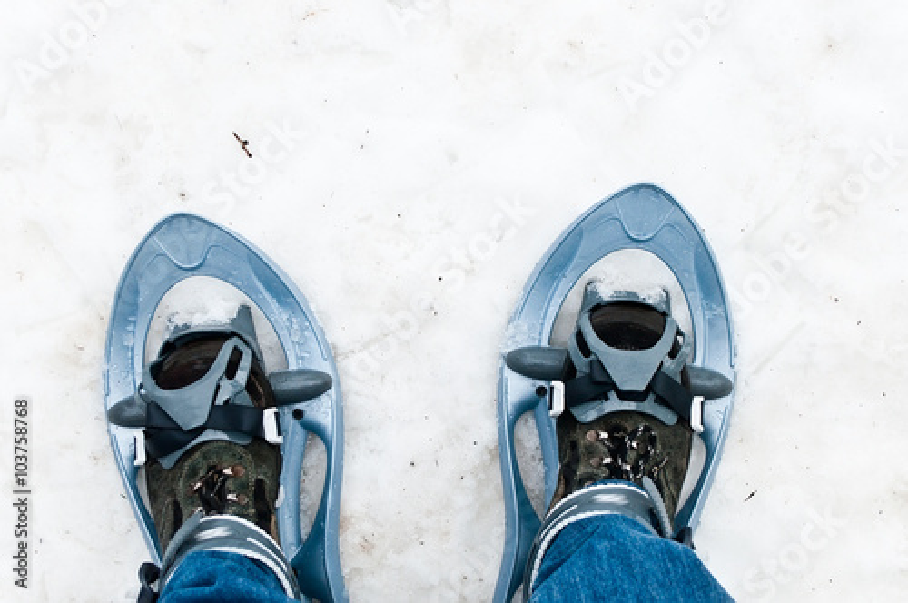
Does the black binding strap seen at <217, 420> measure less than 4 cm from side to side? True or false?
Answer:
True
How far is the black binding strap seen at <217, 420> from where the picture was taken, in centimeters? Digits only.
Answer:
107.0
